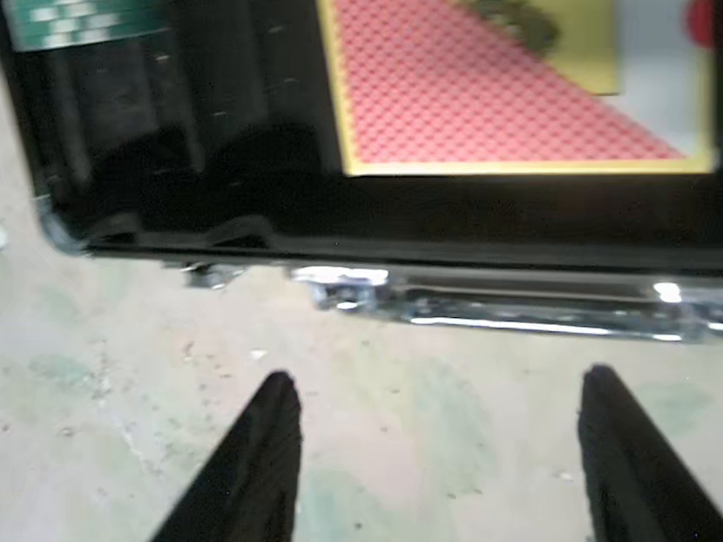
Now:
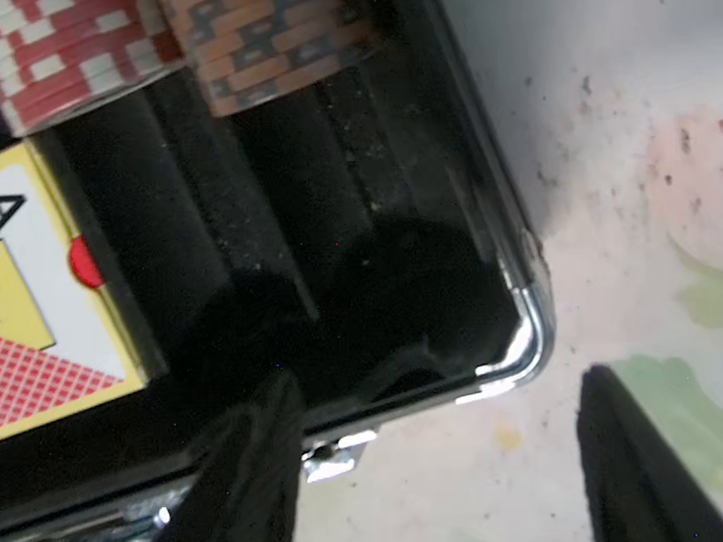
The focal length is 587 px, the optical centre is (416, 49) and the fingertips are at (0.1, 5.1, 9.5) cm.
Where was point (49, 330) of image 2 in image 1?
[618, 77]
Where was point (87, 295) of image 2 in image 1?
[688, 52]
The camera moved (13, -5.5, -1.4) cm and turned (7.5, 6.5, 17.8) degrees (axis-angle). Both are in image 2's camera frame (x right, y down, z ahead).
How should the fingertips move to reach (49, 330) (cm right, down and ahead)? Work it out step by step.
Match in image 1: (618, 77)
Lens distortion: small
With the camera's turn undone = (618, 77) rotated by (-7.5, -6.5, -17.8) degrees = (559, 100)
Disparity in x = 559 − 49 = 510 px
Pixels from centre = 559 − 416 = 143 px
Depth = (focal length × move right − pixels from centre × move ahead) / disparity = (587 × 13 − 143 × (-1.4)) / 510 = (7631 − (-200.2)) / 510 = 7831.2 / 510 = 15.4 cm
Right of the camera ≈ -9.7 cm
Down from the camera ≈ 6.9 cm
Offset = (right, down, depth) − fingertips = (-9.7, 6.9, 15.4) − (0.1, 5.1, 9.5) = (-9.8, 1.8, 5.9) cm
Between the fingers? no
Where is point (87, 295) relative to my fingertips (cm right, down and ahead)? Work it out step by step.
Match in image 1: (688, 52)
Lens distortion: small
With the camera's turn undone = (688, 52) rotated by (-7.5, -6.5, -17.8) degrees = (612, 56)
Disparity in x = 612 − 87 = 525 px
Pixels from centre = 612 − 416 = 196 px
Depth = (focal length × move right − pixels from centre × move ahead) / disparity = (587 × 13 − 196 × (-1.4)) / 525 = (7631 − (-274.4)) / 525 = 7905.4 / 525 = 15.1 cm
Right of the camera ≈ -8.5 cm
Down from the camera ≈ 5.9 cm
Offset = (right, down, depth) − fingertips = (-8.5, 5.9, 15.1) − (0.1, 5.1, 9.5) = (-8.6, 0.8, 5.6) cm
Between the fingers? no
